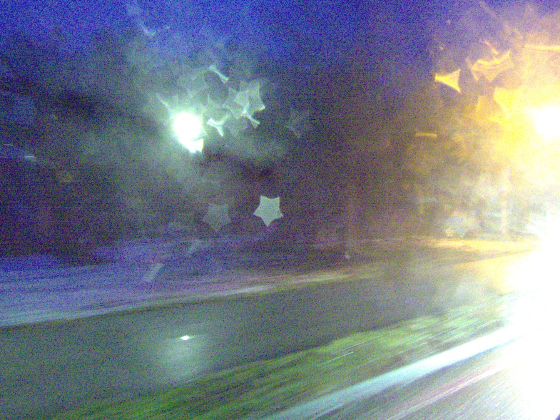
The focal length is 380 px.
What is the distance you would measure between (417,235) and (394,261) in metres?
8.78

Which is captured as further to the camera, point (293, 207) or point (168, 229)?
point (293, 207)

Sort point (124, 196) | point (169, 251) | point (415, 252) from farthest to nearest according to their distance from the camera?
point (124, 196)
point (169, 251)
point (415, 252)

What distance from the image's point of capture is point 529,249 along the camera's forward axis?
1244 cm

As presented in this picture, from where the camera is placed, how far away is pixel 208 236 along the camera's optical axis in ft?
51.7

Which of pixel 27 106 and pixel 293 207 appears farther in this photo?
pixel 27 106

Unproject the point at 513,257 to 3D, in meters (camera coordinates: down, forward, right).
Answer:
(1.26, 10.51, 6.44)

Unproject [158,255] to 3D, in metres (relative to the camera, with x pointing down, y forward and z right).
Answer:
(1.50, 13.40, -4.24)

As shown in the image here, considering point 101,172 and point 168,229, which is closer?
point 168,229

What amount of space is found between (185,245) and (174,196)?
134 inches

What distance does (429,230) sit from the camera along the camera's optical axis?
727 inches

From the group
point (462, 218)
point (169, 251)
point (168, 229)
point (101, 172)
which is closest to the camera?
point (169, 251)

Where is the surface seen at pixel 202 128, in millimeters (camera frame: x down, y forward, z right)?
(-9642, 46519, -9456)

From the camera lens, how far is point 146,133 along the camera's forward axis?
38373 mm

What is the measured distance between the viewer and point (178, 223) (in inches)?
647

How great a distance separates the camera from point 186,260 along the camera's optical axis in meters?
11.3

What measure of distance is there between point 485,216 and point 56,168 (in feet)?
79.0

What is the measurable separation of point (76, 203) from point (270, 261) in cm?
1036

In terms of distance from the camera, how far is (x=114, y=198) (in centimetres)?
1799

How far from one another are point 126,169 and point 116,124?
5400 cm

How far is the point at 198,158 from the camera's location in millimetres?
20498

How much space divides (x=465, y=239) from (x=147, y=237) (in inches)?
523

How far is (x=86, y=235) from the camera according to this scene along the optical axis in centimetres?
1576
